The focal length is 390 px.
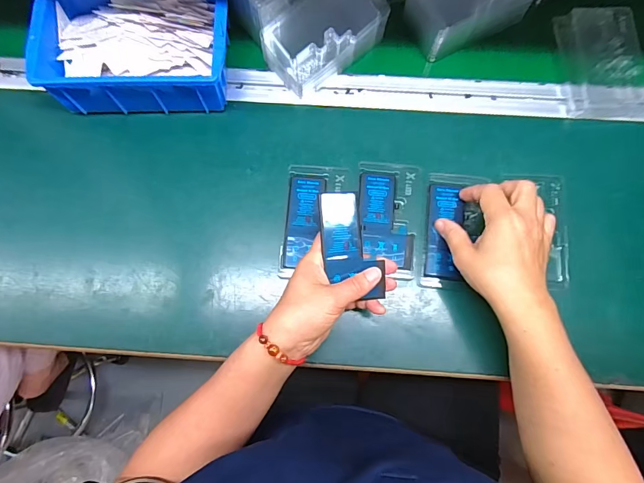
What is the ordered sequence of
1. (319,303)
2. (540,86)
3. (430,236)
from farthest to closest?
(540,86)
(430,236)
(319,303)

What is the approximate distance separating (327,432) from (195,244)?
244mm

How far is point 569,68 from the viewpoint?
1.553 ft

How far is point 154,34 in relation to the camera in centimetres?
43.4

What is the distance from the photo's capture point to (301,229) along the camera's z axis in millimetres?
433

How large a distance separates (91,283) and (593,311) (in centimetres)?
55.9

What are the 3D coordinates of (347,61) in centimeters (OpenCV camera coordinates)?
(2.9, -21.1, 47.9)

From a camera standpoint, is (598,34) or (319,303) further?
(598,34)

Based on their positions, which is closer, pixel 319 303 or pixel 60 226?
pixel 319 303

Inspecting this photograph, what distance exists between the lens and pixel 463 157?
0.455 metres

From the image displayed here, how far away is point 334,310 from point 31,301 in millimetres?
341

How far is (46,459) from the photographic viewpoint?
0.801 m

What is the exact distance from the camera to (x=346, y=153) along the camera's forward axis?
452 millimetres

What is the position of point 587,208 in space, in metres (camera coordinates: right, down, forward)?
(0.297, -0.036, 0.449)

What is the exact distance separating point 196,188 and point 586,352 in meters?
0.470

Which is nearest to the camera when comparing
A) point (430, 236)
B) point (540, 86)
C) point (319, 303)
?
point (319, 303)

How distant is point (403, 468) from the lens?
0.280 m

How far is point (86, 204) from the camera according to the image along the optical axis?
0.449m

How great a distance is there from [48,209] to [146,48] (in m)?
0.211

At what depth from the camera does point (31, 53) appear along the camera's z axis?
40.8 cm

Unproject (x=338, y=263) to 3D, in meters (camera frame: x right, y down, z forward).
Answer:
(0.015, 0.022, 0.368)

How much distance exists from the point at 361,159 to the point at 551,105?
233 mm

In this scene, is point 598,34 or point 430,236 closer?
point 430,236
